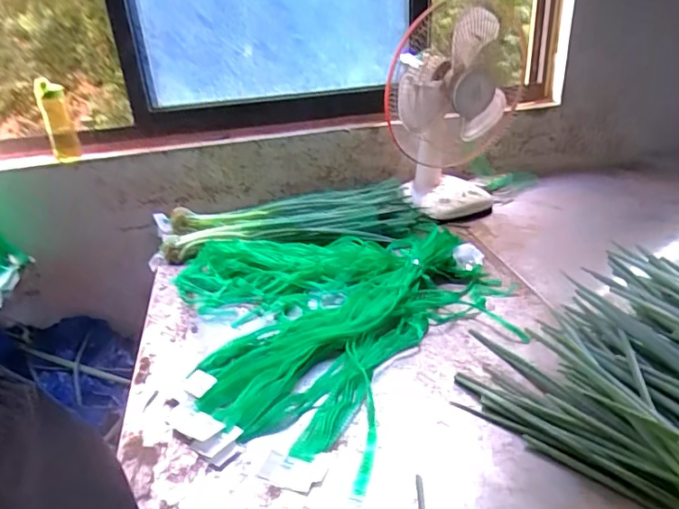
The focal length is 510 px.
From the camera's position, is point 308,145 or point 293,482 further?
point 308,145

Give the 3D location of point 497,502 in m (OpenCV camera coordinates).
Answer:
(0.197, 0.309, 0.637)

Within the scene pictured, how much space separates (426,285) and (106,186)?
99.6 cm

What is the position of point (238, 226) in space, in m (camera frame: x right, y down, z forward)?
(-0.256, -0.072, 1.299)

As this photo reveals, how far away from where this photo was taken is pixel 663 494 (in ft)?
1.946

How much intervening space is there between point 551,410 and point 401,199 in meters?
0.803

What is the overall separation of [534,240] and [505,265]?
9.7cm

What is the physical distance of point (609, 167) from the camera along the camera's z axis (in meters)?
1.839

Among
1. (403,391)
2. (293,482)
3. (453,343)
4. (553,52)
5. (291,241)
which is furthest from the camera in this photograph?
(553,52)

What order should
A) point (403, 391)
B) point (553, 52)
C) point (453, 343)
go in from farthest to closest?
point (553, 52) → point (453, 343) → point (403, 391)

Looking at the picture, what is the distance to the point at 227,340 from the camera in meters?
0.957

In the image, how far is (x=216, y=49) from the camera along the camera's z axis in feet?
4.901

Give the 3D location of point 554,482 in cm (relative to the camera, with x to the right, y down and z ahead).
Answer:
(27.7, 29.4, 65.9)

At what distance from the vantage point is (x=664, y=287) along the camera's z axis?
79.1cm

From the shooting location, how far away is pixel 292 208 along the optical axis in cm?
136.8

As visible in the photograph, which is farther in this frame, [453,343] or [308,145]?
[308,145]

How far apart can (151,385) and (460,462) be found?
20.51 inches

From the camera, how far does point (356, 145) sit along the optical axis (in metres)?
1.541

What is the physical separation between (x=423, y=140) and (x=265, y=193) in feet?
1.699

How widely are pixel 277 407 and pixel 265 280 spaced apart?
0.370m

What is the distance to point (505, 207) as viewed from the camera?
144.0 cm

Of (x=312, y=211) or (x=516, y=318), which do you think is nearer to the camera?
(x=516, y=318)

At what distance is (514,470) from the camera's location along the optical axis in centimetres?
67.8
